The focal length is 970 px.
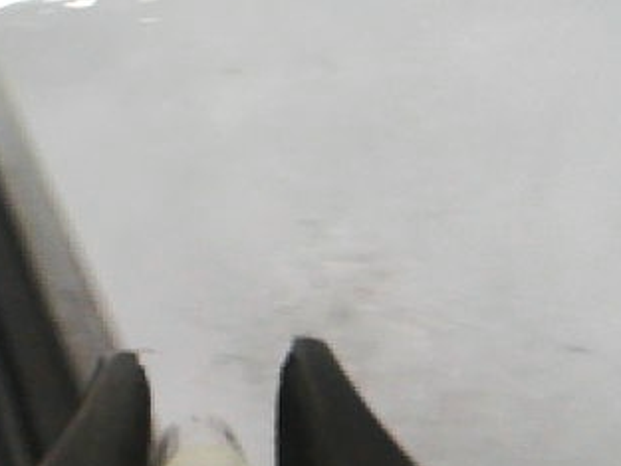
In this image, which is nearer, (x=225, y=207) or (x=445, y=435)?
(x=445, y=435)

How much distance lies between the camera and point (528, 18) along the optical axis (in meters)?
0.342

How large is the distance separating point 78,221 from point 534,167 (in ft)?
0.610

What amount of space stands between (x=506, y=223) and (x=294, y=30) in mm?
129

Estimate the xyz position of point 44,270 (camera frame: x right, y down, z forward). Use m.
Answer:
(-0.108, 0.016, 0.390)

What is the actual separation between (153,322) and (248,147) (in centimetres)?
7.7

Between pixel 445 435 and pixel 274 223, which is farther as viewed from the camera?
pixel 274 223

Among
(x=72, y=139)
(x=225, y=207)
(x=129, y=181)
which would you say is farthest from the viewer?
(x=72, y=139)

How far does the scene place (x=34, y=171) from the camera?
0.423 m

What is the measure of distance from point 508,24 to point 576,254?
0.298 feet

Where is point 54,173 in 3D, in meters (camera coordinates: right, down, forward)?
(-0.112, -0.026, 0.418)

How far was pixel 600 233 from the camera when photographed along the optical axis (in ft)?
0.983

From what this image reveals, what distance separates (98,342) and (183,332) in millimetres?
36

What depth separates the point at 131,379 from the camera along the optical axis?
103mm

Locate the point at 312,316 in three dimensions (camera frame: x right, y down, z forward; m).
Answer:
(0.000, 0.028, 0.331)

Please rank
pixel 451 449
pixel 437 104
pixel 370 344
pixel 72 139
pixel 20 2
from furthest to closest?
pixel 20 2 → pixel 72 139 → pixel 437 104 → pixel 370 344 → pixel 451 449

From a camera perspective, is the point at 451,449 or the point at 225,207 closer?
the point at 451,449

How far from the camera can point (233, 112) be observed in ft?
1.274

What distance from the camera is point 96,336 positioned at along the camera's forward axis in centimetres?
36.4

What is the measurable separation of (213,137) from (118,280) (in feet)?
0.225

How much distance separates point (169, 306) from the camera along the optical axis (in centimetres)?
35.8

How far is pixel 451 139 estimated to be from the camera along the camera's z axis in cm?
33.6

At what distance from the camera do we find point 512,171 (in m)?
0.321
